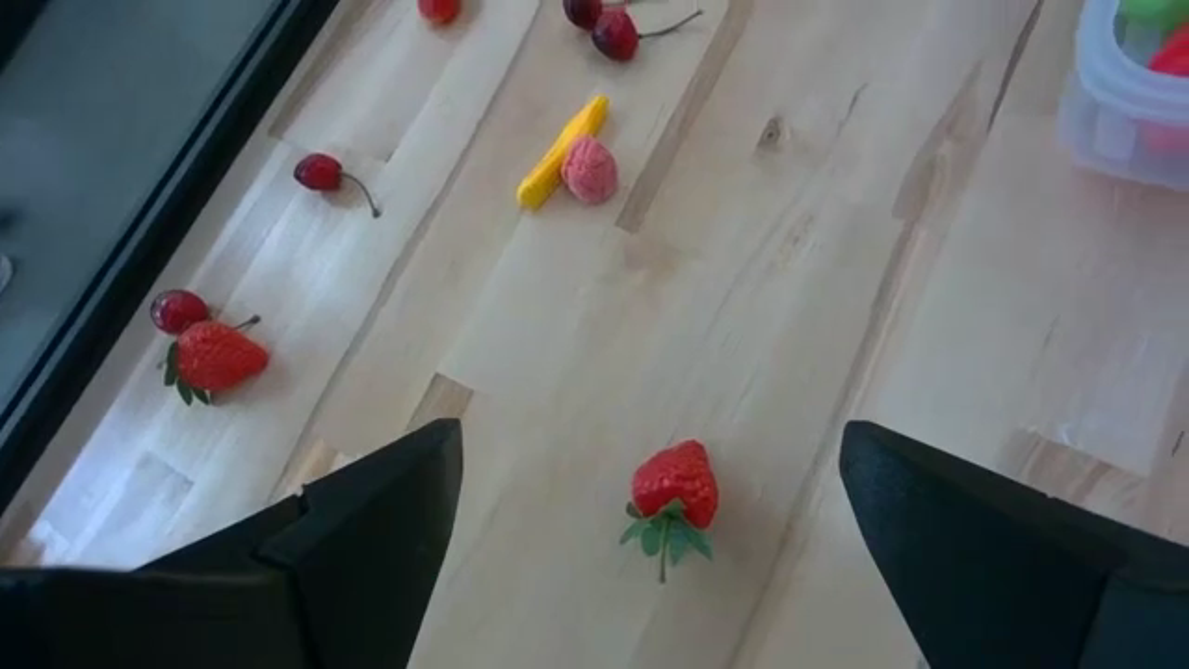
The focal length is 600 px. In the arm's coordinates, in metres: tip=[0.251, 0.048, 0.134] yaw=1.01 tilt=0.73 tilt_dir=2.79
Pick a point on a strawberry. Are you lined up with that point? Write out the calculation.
Strawberry: at (673, 487)
Spot straight below the gripper: (686, 505)
Offset right in the image ≈ -0.005 m
Offset up in the image ≈ 0.005 m
Image right, in the arm's axes = (cos(yaw), sin(yaw)) = (cos(1.01), sin(1.01)) = (0.532, 0.847)
Image up, in the arm's axes = (-sin(yaw), cos(yaw)) = (-0.847, 0.532)
Move = offset right × image right + offset up × image up = -0.005 × (0.532, 0.847) + 0.005 × (-0.847, 0.532) = (-0.007, -0.002) m
Target = tip + move = (0.251, 0.048) + (-0.007, -0.002) = (0.244, 0.046) m
Length of the move = √((-0.007)² + (-0.002)²) = 0.007 m
Lined up (within 0.02 m)? 0.007 < 0.02, so yes
